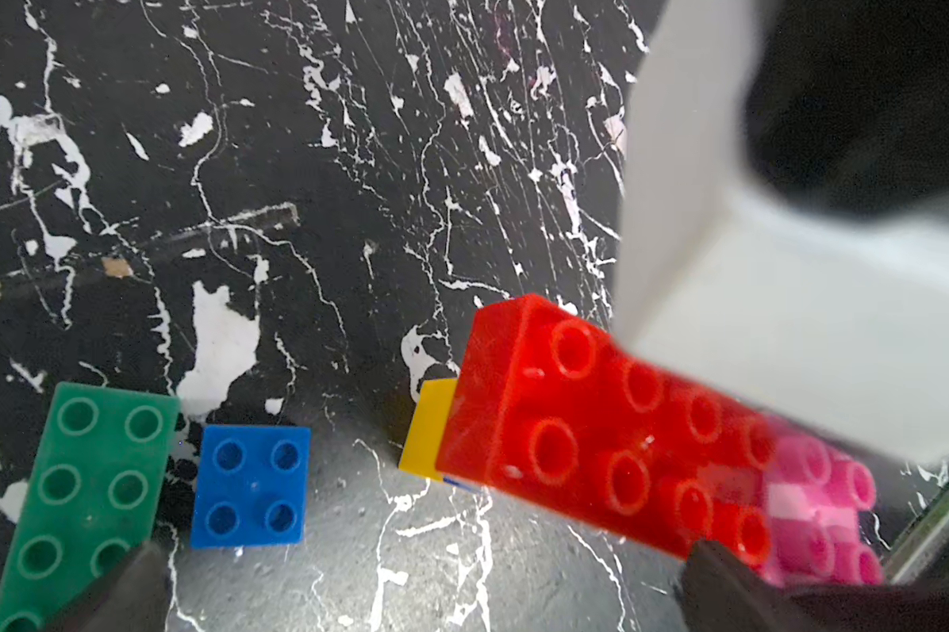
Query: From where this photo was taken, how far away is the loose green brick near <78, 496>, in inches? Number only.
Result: 5.5
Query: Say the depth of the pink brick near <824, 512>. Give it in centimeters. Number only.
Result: 10.6
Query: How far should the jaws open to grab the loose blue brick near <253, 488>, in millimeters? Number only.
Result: 31
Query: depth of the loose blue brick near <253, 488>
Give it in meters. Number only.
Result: 0.156
